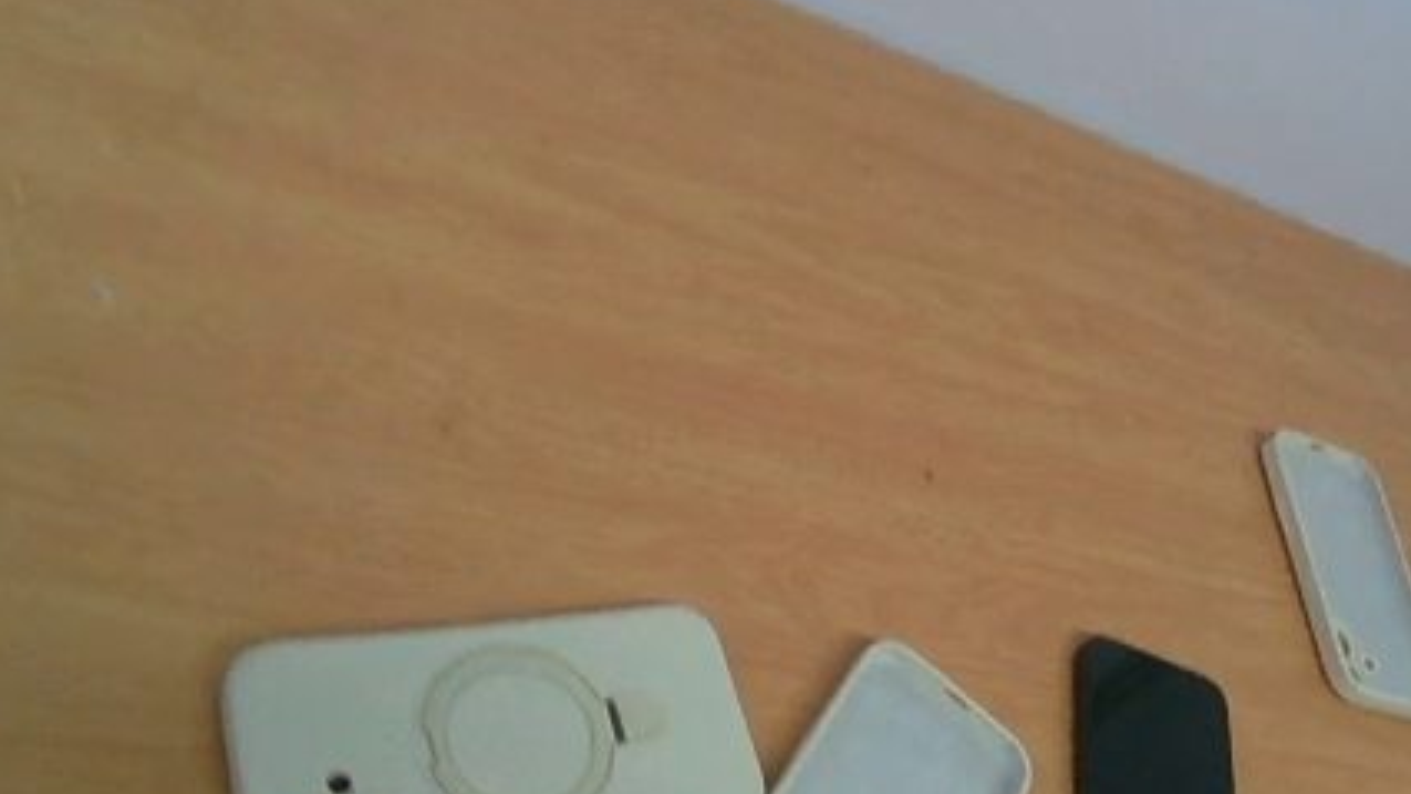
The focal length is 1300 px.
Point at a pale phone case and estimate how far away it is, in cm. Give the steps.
Position in the image: (423, 762)
Edge pixels: (232, 787), (746, 723)
Span in pixels = √((746 − 232)² + (787 − 723)²) = 518 px
Physical span ≈ 15.0 cm
Depth = focal length × physical span ÷ span in pixels = 1300 × 15.0 ÷ 518 = 37.6 cm
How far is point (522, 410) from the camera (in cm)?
45.2
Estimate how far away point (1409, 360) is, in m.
0.804
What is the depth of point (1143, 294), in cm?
69.5
